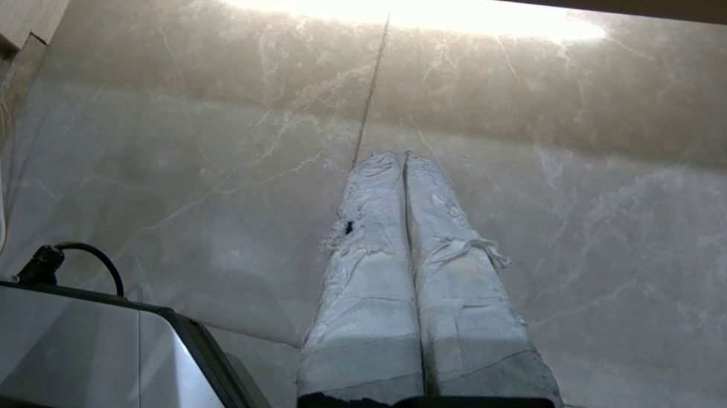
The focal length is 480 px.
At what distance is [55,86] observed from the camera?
70.7 cm

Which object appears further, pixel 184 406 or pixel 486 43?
pixel 486 43

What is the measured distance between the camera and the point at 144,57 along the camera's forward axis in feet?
2.398

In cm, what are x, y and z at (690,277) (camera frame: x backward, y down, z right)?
(-58.6, 9.0, 40.1)

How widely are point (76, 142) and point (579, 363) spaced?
727 millimetres

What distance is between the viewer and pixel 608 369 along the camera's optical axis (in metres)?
0.543

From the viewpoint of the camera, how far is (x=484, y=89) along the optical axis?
2.317ft

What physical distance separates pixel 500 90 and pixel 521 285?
0.289 metres

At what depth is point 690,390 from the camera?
20.95 inches

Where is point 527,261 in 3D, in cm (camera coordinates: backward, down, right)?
(-61.1, 7.2, 20.8)

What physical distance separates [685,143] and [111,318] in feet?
2.366

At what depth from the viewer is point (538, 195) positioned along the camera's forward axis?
0.645 m

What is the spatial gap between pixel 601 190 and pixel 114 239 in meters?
0.652

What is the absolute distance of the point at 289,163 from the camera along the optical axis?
66.2 cm

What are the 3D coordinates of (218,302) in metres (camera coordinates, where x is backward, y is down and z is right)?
(-0.593, 0.122, -0.179)

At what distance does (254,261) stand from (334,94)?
0.875 feet

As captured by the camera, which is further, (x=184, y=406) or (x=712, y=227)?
(x=712, y=227)

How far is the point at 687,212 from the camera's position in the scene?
61.6 cm

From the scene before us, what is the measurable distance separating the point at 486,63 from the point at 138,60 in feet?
1.734

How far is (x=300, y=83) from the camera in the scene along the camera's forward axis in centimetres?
70.7

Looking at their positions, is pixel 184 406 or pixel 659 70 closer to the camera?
pixel 184 406
